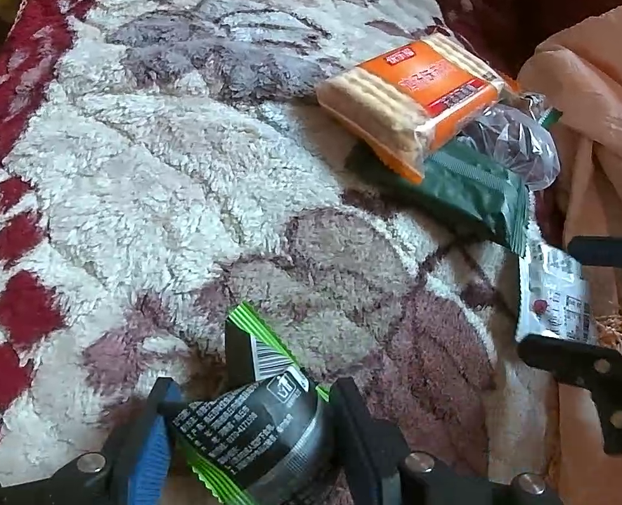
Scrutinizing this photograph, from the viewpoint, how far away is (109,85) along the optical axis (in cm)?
16.1

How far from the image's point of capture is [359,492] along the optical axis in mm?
79

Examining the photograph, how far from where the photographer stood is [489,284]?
18.7cm

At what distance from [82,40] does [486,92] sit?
0.24 m

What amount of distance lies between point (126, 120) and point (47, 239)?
0.07 meters

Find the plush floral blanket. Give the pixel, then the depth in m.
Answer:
(144, 189), 0.151 m

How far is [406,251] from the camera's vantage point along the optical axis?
17.4cm

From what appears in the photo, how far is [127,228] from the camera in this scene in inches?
5.62

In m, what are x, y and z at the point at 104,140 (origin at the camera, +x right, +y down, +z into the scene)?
(-0.092, -0.053, 0.155)

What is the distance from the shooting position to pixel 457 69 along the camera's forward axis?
0.20 meters

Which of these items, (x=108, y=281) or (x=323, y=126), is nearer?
(x=108, y=281)

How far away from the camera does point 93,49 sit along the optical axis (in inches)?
6.79

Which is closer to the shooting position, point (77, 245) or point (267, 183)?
point (77, 245)

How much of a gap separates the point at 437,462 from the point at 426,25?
1.186 feet

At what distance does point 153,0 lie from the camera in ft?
0.69

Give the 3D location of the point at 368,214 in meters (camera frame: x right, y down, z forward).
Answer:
(0.026, -0.017, 0.176)

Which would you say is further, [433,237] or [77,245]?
[433,237]

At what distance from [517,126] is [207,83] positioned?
0.17m
